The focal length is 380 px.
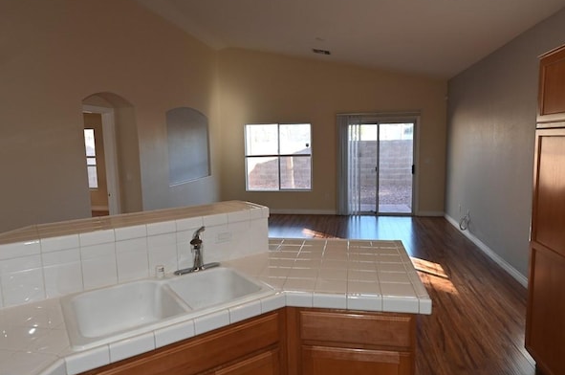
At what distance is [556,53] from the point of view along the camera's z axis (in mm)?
2120

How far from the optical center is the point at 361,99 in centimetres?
774

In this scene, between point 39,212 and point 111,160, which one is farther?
point 111,160

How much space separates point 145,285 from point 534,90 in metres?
4.02

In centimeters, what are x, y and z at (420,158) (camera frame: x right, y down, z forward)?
(280, -59, 767)

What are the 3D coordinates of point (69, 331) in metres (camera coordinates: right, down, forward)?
(-0.72, 0.49, 1.31)

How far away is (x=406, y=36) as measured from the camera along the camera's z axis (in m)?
4.92

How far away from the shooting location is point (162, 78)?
587 centimetres

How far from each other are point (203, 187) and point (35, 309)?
19.9ft

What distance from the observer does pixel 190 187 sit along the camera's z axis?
6.94 metres

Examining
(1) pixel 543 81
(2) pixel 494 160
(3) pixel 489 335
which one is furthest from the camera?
(2) pixel 494 160

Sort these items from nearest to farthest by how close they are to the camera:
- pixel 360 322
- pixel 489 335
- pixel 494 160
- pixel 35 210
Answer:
pixel 360 322
pixel 489 335
pixel 35 210
pixel 494 160

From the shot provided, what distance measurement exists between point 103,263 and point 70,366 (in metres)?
0.60

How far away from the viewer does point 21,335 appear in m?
1.28

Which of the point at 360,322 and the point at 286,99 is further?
the point at 286,99

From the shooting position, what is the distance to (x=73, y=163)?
4078 millimetres

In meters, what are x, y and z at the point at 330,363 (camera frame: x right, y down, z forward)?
(0.21, 0.75, 1.62)

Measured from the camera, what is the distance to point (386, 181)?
786 cm

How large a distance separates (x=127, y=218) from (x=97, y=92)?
3.14 metres

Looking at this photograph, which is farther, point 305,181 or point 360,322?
point 305,181

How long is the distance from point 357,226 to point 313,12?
12.5 feet

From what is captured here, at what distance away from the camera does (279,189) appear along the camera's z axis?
330 inches

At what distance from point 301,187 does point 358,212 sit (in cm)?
135
